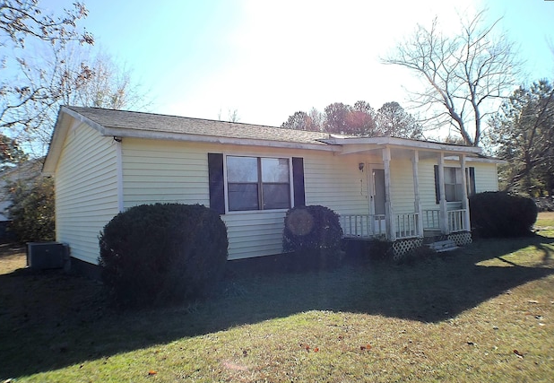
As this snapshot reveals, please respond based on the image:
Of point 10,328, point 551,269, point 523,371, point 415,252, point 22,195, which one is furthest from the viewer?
point 22,195

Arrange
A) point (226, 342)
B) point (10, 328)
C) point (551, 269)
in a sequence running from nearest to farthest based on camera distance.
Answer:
point (226, 342) < point (10, 328) < point (551, 269)

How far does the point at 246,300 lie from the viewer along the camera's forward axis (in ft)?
21.3

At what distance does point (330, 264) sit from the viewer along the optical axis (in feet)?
29.1

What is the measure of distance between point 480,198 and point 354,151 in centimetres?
665

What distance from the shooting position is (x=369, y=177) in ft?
38.6

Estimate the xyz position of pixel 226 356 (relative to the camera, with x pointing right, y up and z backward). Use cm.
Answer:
(-51, -166, -392)

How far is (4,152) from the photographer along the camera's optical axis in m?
13.8

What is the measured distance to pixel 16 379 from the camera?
11.7ft

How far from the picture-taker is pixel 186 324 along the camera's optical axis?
17.1ft

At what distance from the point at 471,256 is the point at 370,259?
2716 mm

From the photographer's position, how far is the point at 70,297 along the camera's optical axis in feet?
24.6

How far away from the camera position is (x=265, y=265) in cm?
913

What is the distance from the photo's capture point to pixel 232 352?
402 cm

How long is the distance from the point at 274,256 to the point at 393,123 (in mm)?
31150

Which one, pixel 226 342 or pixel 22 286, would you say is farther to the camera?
pixel 22 286

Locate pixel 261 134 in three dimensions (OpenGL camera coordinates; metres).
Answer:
(-0.39, 1.42, -9.72)

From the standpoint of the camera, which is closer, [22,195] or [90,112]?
[90,112]

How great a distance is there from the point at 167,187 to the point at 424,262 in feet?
20.5

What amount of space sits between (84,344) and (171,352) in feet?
4.16

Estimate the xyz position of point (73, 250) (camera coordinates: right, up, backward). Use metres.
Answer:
(-5.85, -1.70, -11.11)

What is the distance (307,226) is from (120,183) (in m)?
4.01

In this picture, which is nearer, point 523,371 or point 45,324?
point 523,371
